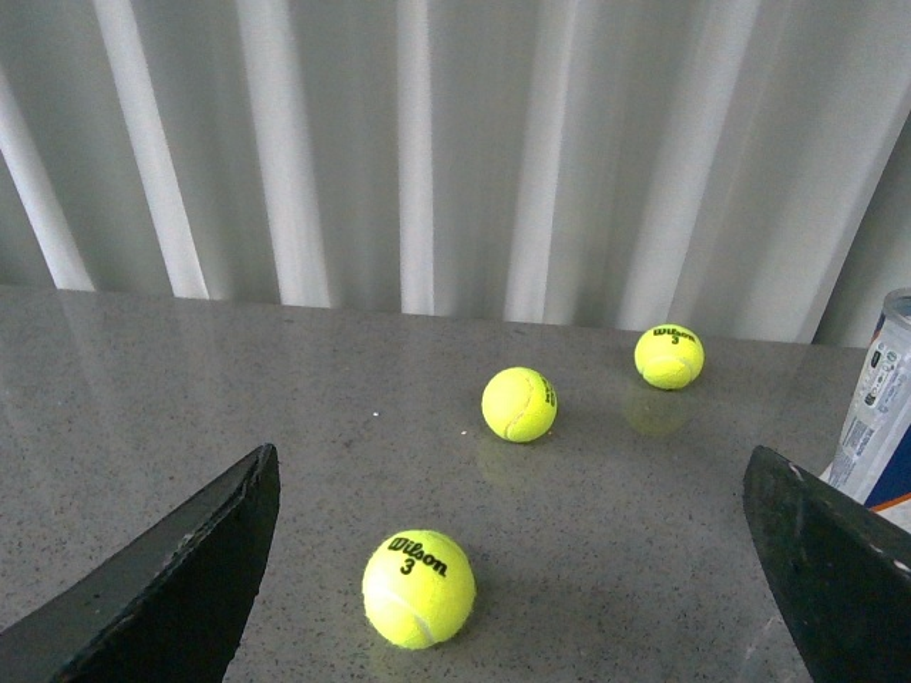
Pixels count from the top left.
Distance, please: fingertips to the can @ (883,413). -> 33.5cm
Distance, please: fingertips to the ball @ (416,589). -> 25.0cm
